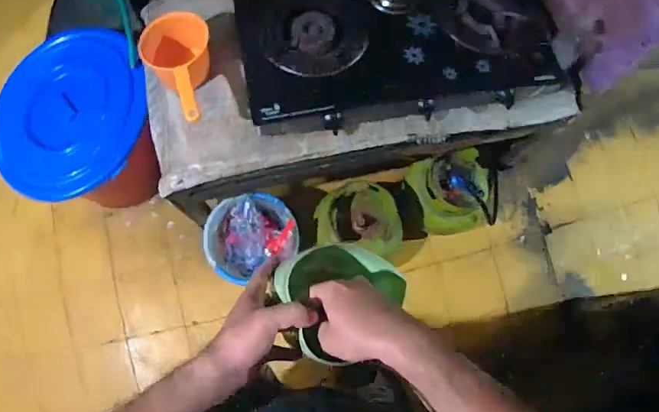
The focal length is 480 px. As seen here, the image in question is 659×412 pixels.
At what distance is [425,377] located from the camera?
398mm

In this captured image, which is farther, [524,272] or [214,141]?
[524,272]

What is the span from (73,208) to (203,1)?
2.789ft

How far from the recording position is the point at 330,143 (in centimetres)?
97.5

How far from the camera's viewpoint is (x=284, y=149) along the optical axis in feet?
3.191

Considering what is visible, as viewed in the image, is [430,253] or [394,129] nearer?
[394,129]

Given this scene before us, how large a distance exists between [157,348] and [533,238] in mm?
1274

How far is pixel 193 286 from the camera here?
1.447 metres

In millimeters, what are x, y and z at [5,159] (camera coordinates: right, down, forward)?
(-860, -127, 1040)

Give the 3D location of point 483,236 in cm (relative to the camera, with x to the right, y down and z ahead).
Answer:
(48.0, 9.3, 142.0)

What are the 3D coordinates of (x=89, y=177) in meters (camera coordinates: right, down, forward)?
(-0.594, -0.073, 1.066)

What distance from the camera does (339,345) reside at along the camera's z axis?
0.451 m

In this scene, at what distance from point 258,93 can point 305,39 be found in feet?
0.510

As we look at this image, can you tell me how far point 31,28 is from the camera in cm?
154.9

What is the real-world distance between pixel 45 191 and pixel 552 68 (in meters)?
1.294

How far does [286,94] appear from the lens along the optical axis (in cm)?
92.0

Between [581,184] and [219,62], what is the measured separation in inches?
51.47

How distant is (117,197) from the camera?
1457mm

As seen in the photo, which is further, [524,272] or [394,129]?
[524,272]

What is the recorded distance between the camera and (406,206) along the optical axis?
1334mm

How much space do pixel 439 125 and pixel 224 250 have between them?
0.637m
